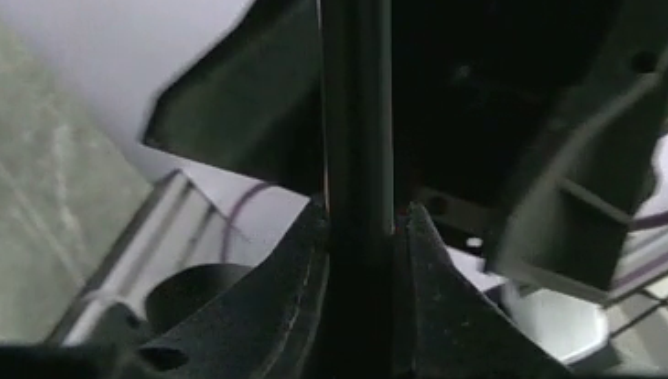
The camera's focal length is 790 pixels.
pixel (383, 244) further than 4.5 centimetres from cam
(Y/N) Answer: Y
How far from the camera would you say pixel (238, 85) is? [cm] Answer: ~19.9 centimetres
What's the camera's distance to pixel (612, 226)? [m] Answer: ~0.204 metres
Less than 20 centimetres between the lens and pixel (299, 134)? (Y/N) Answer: N
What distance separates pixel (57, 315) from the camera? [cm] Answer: ~51.3 centimetres
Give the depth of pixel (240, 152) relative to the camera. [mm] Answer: ~212 millimetres
